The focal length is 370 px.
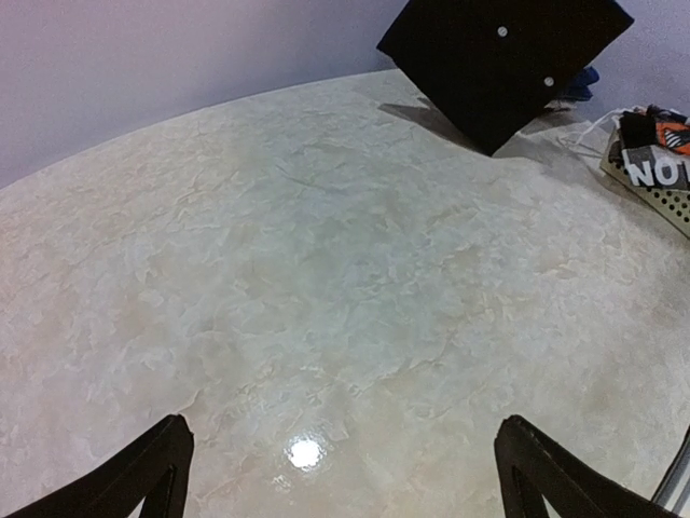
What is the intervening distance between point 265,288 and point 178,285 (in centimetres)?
7.7

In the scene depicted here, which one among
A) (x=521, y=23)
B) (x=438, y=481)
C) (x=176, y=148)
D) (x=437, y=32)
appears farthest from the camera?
(x=176, y=148)

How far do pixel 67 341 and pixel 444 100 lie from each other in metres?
0.503

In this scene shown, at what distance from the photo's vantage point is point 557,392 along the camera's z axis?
0.235m

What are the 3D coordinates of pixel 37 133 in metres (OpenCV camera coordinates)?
(-0.458, -0.180, 0.399)

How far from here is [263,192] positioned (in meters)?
0.377

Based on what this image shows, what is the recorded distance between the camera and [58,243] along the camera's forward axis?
31.6 cm

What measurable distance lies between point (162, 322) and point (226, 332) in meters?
0.057

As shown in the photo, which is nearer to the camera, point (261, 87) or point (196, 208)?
point (196, 208)

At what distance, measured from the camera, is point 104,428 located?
202mm

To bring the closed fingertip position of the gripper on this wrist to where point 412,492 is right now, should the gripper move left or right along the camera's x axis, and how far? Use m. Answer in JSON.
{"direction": "right", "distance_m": 0.043}

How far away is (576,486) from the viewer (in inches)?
2.14

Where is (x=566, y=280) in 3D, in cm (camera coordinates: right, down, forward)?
(21.8, 2.6, 31.1)

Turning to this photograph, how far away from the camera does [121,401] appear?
0.218 meters

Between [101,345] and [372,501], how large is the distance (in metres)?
0.232

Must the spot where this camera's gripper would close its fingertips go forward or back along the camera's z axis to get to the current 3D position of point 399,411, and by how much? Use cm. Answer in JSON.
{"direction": "forward", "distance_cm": 13.6}

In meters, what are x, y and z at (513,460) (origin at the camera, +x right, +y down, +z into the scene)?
(0.046, 0.056, 0.082)

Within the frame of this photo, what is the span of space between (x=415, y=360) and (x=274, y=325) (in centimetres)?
10.8

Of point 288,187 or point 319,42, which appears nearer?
point 288,187

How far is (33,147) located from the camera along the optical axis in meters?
0.407

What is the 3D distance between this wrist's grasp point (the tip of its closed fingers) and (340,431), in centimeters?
14.1

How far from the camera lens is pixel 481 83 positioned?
40.8 centimetres

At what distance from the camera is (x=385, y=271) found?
1.023ft

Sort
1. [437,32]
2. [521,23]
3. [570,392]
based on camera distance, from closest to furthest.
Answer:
[570,392] → [521,23] → [437,32]

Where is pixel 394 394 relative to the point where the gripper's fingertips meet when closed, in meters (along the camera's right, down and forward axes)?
(0.035, 0.044, 0.145)

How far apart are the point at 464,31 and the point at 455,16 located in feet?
0.073
